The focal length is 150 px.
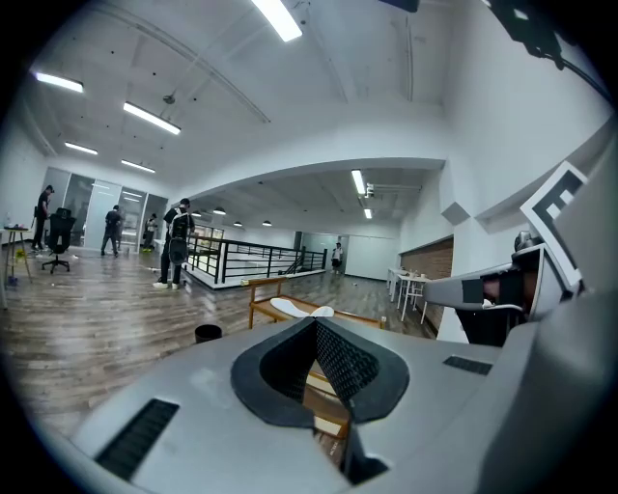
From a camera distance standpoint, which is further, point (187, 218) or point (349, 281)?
point (349, 281)

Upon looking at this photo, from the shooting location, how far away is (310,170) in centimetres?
188.9

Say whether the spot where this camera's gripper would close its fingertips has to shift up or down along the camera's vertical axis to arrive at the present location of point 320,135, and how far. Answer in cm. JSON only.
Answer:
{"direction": "up", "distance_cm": 159.9}

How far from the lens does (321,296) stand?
3.20 meters

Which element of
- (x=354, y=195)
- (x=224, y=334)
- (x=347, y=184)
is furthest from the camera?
(x=354, y=195)

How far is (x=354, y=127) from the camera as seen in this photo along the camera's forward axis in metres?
1.54

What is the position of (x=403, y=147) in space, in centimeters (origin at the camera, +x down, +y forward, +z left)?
(-109.4, 127.6, -100.4)

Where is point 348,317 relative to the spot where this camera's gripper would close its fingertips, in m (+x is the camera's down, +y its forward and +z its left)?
(0.334, 0.618, -0.186)

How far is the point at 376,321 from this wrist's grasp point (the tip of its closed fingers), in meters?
0.75

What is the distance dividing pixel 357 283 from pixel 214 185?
5422mm

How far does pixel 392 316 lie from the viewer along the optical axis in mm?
2251

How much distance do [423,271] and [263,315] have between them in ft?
10.57

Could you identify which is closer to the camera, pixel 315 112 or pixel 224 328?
pixel 224 328

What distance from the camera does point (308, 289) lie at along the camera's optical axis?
12.011 ft

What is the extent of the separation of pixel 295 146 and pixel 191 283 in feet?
10.56

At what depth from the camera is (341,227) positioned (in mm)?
5975

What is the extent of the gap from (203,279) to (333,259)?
4270 millimetres

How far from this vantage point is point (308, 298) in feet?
9.74

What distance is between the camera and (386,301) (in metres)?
3.16

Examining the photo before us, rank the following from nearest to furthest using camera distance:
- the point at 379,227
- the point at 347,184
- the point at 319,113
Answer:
1. the point at 319,113
2. the point at 347,184
3. the point at 379,227

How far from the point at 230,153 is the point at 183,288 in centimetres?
295.7

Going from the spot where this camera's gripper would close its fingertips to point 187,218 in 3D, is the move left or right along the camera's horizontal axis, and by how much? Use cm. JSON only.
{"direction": "left", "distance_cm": 199.0}

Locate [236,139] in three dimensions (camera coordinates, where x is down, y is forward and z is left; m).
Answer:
(-2.419, 2.657, 1.715)

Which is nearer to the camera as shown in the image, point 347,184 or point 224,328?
point 224,328

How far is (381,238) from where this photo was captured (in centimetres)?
560.9

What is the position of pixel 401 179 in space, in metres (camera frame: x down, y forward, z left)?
(-1.609, 3.056, -2.165)

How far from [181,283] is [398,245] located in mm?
6836
